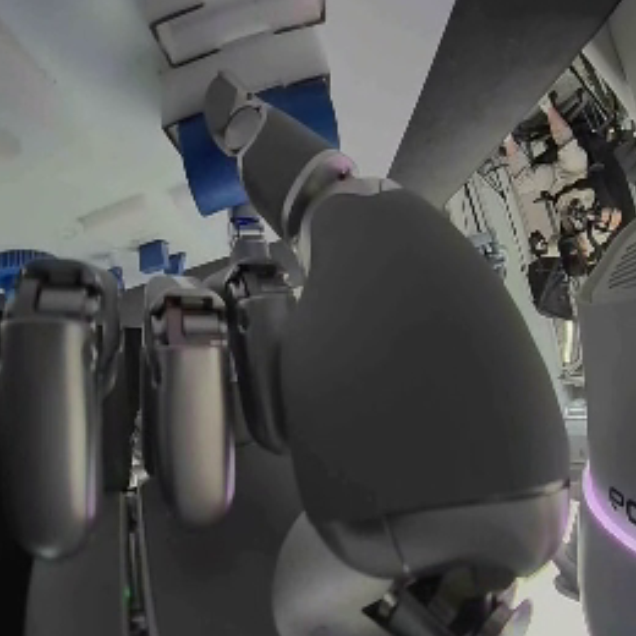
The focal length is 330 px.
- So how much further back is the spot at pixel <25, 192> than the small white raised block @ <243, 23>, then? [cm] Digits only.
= 4.4
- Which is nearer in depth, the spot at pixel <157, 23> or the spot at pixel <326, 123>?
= spot at pixel <157, 23>
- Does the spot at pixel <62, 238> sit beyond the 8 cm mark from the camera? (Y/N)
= Y
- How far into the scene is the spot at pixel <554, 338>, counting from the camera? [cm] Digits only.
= 251.2
